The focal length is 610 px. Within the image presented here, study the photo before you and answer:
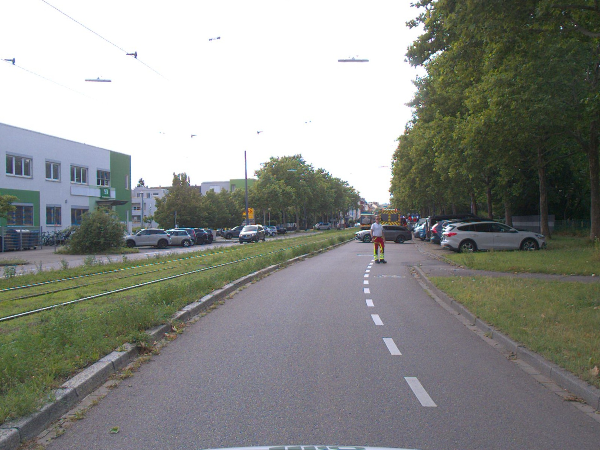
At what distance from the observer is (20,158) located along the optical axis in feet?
160

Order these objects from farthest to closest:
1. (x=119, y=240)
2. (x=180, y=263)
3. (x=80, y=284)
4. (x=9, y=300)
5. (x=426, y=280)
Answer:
1. (x=119, y=240)
2. (x=180, y=263)
3. (x=80, y=284)
4. (x=426, y=280)
5. (x=9, y=300)

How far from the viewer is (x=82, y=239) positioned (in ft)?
128

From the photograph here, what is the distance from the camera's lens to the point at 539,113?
81.5ft

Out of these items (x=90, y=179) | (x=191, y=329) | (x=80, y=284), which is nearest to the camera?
(x=191, y=329)

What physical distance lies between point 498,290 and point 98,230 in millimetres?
32130

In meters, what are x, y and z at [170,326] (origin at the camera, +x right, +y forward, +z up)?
(-1.83, 8.54, -1.36)

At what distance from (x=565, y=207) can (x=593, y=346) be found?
5143cm

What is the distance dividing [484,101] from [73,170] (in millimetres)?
40775

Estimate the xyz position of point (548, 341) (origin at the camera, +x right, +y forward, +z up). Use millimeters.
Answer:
(2820, 6962, -1257)

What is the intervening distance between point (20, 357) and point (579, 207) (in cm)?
5430

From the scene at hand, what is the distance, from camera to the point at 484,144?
27.1m

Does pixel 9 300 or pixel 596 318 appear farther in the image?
pixel 9 300

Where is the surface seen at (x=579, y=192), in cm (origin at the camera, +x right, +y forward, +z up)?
(2328, 5102, 262)

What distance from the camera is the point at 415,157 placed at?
50.4m

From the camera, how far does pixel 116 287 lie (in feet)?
50.0

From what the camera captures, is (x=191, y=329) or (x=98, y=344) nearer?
(x=98, y=344)

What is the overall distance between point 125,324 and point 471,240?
22.4 metres

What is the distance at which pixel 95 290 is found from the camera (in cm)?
1477

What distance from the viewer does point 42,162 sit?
51730 millimetres

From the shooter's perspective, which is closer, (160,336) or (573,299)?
(160,336)

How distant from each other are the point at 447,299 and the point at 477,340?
13.1ft

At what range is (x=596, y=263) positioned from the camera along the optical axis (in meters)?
16.8
